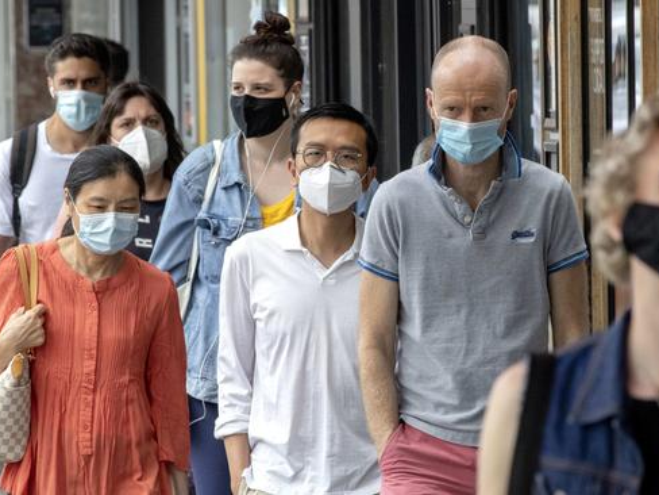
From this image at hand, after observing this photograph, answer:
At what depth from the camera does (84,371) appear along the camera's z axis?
1076cm

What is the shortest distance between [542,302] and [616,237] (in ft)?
12.1

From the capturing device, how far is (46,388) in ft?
35.5

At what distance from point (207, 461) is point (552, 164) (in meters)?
3.69

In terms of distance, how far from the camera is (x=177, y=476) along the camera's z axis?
11059 mm

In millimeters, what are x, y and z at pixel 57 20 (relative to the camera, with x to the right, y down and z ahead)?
(-2422, -2014, 37269)

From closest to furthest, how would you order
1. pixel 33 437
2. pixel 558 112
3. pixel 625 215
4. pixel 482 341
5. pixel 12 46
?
pixel 625 215 → pixel 482 341 → pixel 33 437 → pixel 558 112 → pixel 12 46

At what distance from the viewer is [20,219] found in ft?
49.0

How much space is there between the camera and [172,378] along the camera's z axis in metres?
10.9

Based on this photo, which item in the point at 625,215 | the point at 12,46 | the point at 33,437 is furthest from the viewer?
the point at 12,46

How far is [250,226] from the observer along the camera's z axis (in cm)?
1187

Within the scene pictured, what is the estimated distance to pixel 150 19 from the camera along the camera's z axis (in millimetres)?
33699

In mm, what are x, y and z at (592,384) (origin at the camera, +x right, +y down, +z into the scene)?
(346, 180, 5513)

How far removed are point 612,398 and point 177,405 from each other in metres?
5.53

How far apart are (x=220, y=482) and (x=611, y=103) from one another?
2.35 m

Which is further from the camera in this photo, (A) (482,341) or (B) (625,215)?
(A) (482,341)

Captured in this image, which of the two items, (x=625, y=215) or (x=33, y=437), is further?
(x=33, y=437)

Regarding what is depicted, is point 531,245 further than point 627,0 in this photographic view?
No

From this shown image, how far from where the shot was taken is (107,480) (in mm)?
10724

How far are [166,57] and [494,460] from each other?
27.2 meters

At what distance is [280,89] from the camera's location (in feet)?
41.1

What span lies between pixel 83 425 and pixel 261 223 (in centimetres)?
137

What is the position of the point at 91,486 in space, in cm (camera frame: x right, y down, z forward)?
(-61, 61, 1072)
